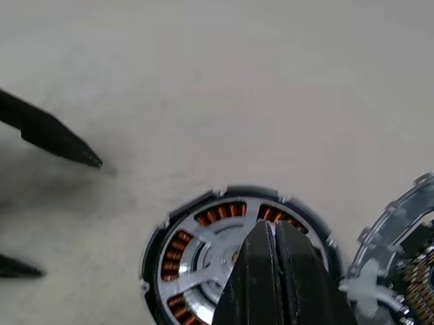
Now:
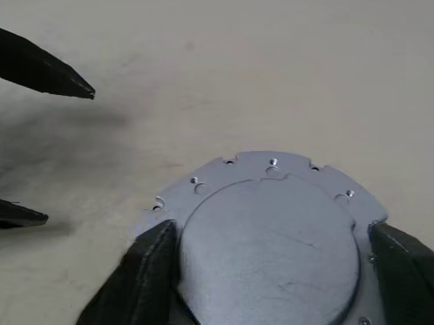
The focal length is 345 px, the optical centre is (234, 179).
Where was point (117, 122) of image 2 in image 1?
[122, 158]
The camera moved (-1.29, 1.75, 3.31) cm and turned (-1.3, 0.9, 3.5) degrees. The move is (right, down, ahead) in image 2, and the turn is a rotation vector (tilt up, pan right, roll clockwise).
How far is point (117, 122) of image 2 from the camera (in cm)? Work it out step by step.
Match in image 1: (122, 158)
Lens distortion: small
Without the rotation = (122, 158) rotated by (1.3, -0.9, -3.5) degrees = (114, 157)
Parallax in y = 157 - 122 = 35 px
Pixels from centre = 157 - 179 = -22 px
Depth = (focal length * move down - pixels from centre * move ahead) / parallax = (345 * 1.75 - (-22) * 3.31) / 35 = (603.75 - (-72.82)) / 35 = 676.57 / 35 = 19.3 cm
